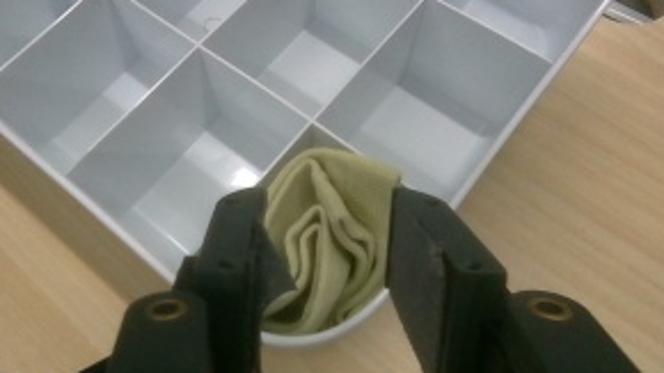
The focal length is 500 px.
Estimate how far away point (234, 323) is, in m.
0.07
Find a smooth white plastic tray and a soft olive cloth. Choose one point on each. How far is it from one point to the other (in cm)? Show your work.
Smooth white plastic tray: pixel (76, 56), depth: about 24.3 cm
Soft olive cloth: pixel (330, 191), depth: about 16.3 cm
Gap across the image: about 13.4 cm
Depth gap = 24.3 - 16.3 = 8.0 cm
Distance = sqrt(gap across the image^2 + depth gap^2) = sqrt(13.4^2 + 8.0^2) = 15.6 cm
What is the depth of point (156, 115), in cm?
21.7
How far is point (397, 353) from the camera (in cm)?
21.3
